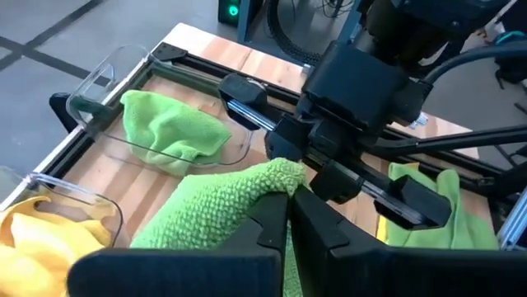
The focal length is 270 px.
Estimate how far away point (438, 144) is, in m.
0.477
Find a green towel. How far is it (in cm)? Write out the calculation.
Position in the image: (168, 128)
Edge pixels: (122, 112), (220, 159)
Span in the image = sqrt((220 - 122)**2 + (159 - 112)**2) = 109 px
True span ~ 16.4 cm
Distance = focal length * true span / span in the image = 270 * 16.4 / 109 = 40.6 cm
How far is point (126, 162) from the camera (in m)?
0.440
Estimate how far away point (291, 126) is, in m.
0.193
